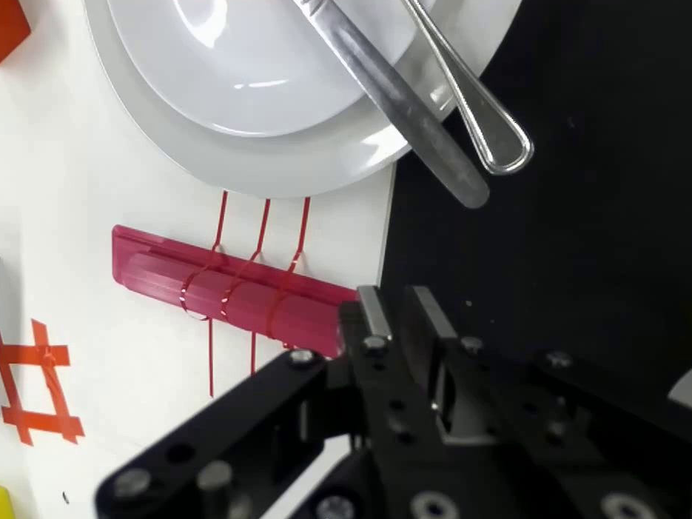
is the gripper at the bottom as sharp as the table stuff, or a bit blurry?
a bit blurry
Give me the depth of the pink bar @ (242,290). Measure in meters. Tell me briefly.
About 0.282 m.
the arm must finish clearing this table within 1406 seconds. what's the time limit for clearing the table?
the time limit is 1406 seconds.
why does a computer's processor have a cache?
it keeps often-used data close by so the processor doesn't have to wait on slower main memory.
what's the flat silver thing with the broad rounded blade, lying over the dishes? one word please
knife
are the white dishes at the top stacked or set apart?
stacked together
